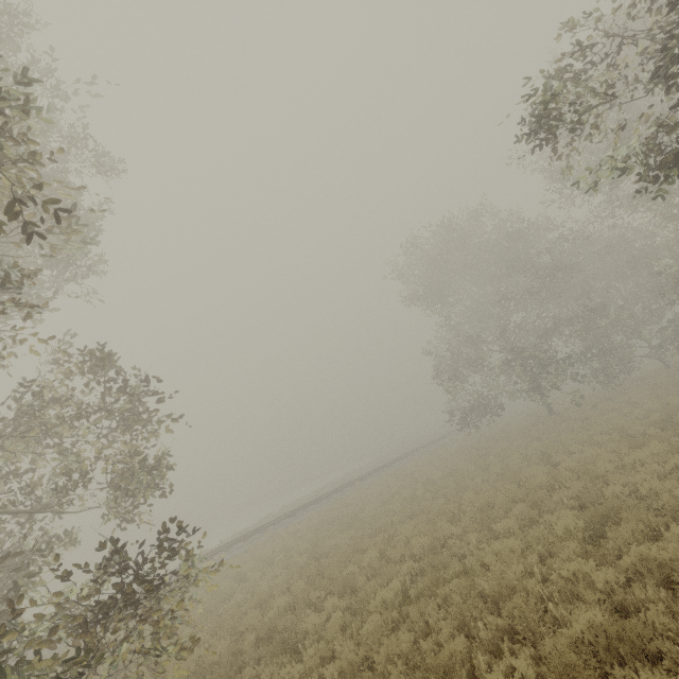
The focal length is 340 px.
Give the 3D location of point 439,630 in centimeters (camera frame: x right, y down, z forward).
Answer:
(187, 542, 632)

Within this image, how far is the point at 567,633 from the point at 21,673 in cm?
769

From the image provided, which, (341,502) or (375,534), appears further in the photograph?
(341,502)

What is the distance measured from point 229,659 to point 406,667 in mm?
4534

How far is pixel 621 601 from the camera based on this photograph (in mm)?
5348

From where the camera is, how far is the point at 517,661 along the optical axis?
15.1 feet

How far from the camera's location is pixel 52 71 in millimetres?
10156

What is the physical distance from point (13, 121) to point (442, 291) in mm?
23852

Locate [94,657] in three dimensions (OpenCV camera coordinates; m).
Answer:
(-4.20, 5.46, 5.84)

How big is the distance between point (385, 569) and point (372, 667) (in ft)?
10.8

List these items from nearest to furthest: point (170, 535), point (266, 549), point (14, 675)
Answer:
point (14, 675) < point (266, 549) < point (170, 535)

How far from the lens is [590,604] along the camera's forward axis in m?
5.36

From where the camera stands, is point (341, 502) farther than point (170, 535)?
No

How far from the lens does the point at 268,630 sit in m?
8.50

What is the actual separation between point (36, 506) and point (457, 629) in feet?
36.1

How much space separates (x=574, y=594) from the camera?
5.87 m

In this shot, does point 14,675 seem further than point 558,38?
No

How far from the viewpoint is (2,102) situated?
11.6 feet

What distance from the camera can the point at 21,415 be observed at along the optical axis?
7.43m

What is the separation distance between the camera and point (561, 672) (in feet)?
13.8

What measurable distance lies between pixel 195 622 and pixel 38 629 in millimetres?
6847

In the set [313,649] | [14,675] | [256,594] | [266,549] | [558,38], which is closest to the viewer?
[14,675]
